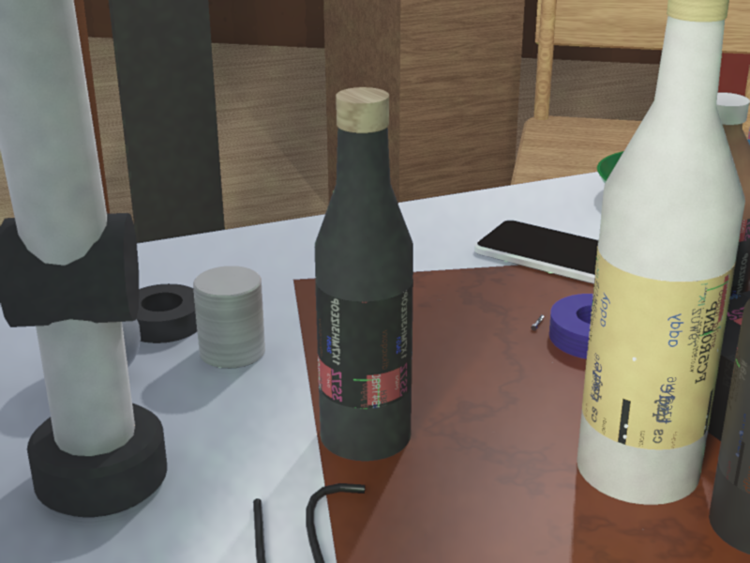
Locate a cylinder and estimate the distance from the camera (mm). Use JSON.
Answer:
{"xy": [230, 316], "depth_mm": 773}

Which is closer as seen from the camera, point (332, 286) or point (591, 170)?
point (332, 286)

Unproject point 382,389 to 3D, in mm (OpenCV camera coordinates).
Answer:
(4, 67, 670)

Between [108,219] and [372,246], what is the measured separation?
0.149 metres

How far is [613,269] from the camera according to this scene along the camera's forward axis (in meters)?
0.602

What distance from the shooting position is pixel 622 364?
61.9 cm

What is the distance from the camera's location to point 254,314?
78.3 cm

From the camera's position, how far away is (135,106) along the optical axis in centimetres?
187.3

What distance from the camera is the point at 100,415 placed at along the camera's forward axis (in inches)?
24.81

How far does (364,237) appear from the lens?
0.627m

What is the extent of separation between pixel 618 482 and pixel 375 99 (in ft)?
0.884

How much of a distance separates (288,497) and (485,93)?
1.770m

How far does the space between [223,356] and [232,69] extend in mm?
3367

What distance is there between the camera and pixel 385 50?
228.4cm

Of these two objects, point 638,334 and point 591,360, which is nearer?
point 638,334

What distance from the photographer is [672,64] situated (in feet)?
1.835

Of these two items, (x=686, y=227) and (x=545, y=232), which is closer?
(x=686, y=227)

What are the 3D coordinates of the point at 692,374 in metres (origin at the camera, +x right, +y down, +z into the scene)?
(0.179, 0.053, 0.614)
